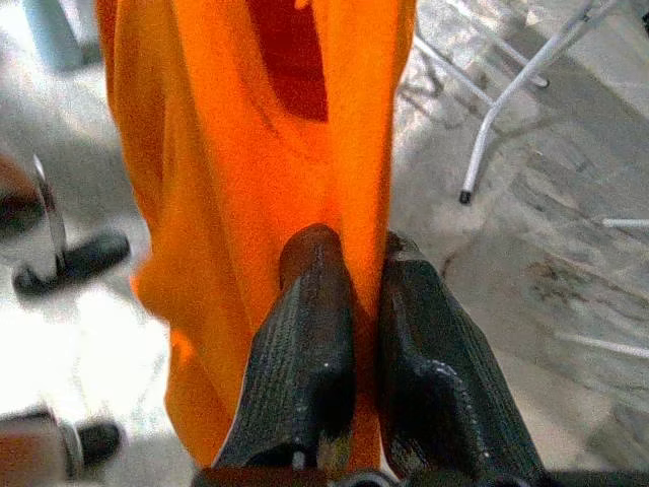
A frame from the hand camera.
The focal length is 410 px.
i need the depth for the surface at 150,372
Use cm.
about 70.3 cm

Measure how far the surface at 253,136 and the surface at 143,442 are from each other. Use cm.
about 72.9 cm

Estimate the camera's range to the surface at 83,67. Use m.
about 0.861 m

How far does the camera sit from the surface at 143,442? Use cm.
about 66.7 cm

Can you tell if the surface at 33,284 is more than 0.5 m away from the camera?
yes

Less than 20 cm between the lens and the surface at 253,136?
yes

